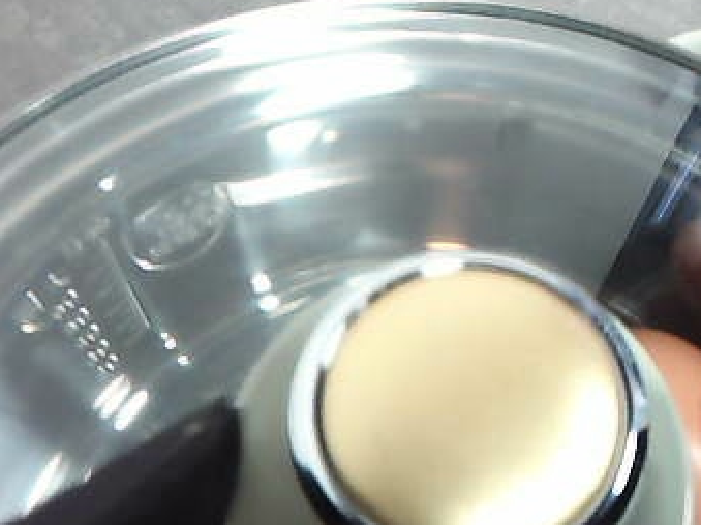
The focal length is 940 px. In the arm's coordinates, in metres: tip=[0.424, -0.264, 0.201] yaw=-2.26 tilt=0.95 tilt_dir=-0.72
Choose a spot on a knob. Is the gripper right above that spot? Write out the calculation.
Knob: at (474, 410)
Going straight down, the gripper lands at: (473, 424)
Gap right in the picture ~ 0.000 m
Gap up in the picture ~ -0.004 m
Picture right, in the arm's axes = (cos(yaw), sin(yaw)) = (cos(-2.26), sin(-2.26)) = (-0.636, -0.772)
Picture up, in the arm's axes = (-sin(yaw), cos(yaw)) = (0.772, -0.636)
Move = gap right * picture right + gap up * picture up = 0.000 * (-0.636, -0.772) + (-0.004) * (0.772, -0.636) = (-0.003, 0.003) m
New position = tip + move = (0.424, -0.264) + (-0.003, 0.003) = (0.421, -0.261) m
Distance to move = sqrt((-0.003)**2 + 0.003**2) = 0.004 m
Lined up (within 0.02 m)? 0.004 < 0.02, so yes
